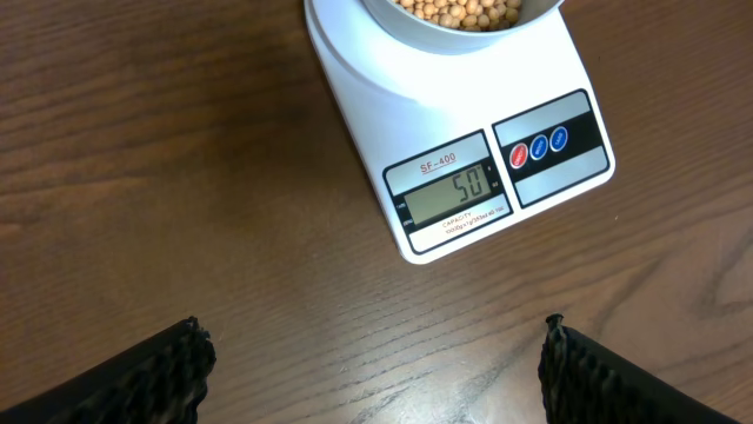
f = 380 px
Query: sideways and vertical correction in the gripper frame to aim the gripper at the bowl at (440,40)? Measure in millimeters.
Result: It's 29 millimeters right and 66 millimeters up in the gripper's frame.
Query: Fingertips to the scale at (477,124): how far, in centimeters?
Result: About 17.0 centimeters.
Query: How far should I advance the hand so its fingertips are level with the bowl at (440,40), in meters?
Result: 0.119 meters ahead.
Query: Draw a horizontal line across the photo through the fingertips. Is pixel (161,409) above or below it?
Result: In the photo, pixel (161,409) is below the fingertips.
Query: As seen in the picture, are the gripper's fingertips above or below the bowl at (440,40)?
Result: In the picture, the gripper's fingertips are below the bowl at (440,40).
